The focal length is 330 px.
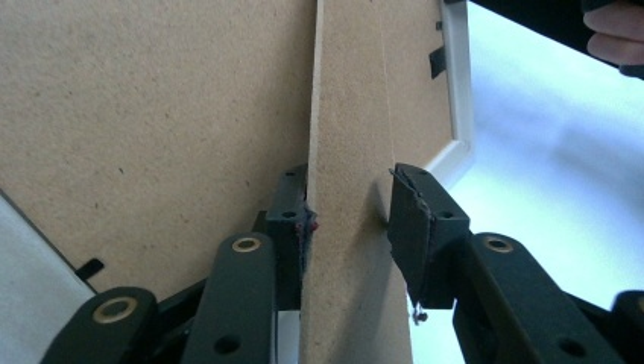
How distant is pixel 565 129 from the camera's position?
11.55 inches

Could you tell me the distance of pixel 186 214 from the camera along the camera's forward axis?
0.110 meters

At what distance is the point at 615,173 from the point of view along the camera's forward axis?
268mm

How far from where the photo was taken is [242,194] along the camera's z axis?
131mm

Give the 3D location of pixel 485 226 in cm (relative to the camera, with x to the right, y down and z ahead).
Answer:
(11.1, 3.1, 22.1)

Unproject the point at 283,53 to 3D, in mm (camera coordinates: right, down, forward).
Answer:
(-16, -57, 146)

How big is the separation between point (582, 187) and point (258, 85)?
263mm

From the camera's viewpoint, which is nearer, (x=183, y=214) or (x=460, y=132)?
(x=183, y=214)

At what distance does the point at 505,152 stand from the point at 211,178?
242 millimetres

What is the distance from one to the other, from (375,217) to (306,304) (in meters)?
0.035

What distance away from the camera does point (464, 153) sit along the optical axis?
0.835 feet

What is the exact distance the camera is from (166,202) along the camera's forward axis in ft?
0.338

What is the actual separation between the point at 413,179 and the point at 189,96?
0.250 feet

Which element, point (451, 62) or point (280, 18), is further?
point (451, 62)

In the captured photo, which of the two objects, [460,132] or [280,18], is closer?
[280,18]

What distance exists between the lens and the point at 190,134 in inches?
4.28

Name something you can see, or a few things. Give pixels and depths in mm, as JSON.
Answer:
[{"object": "stand leg", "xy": [350, 188], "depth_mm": 96}]

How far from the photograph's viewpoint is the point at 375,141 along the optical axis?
0.372ft
